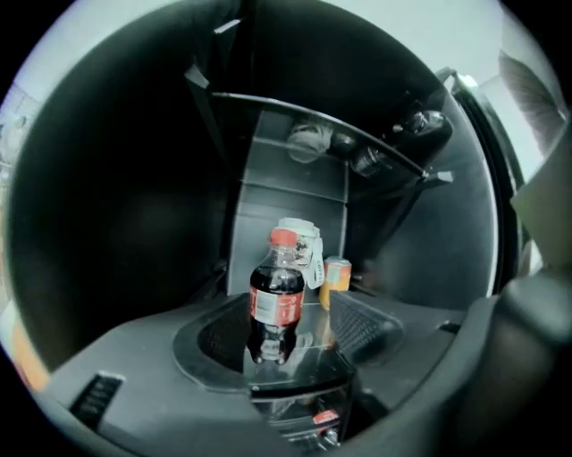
[INFO] closer to viewer the orange can located at [337, 279] vs the small cola bottle located at [275, 299]: the small cola bottle
[INFO] the white coffee cup located at [303, 245] camera depth: 243 mm
[INFO] camera depth of the spot at pixel [365, 316]: 53 mm
[INFO] camera depth of the spot at pixel [237, 236]: 291 mm
[INFO] camera-to-spot at pixel [309, 205] distance: 331 mm
[INFO] closest to lens, the spot at pixel [319, 299] or the spot at pixel [221, 271]: the spot at pixel [221, 271]
[INFO] farthest of the spot at pixel [255, 324] and the spot at pixel [353, 176]: the spot at pixel [353, 176]
